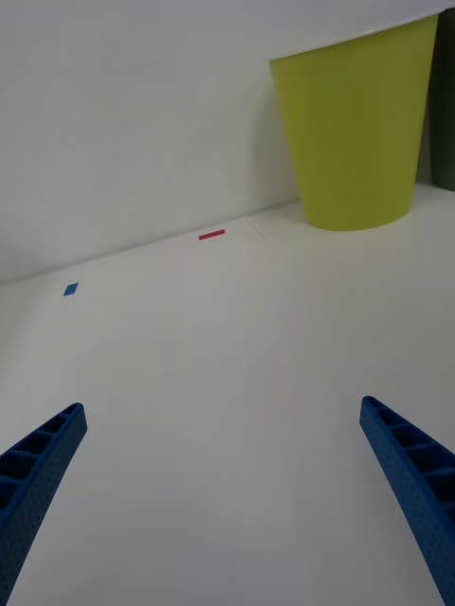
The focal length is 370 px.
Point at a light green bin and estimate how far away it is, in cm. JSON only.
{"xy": [354, 133], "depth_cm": 44.6}
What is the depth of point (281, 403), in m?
0.288
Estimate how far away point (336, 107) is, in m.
0.432
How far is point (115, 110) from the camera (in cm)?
55.4
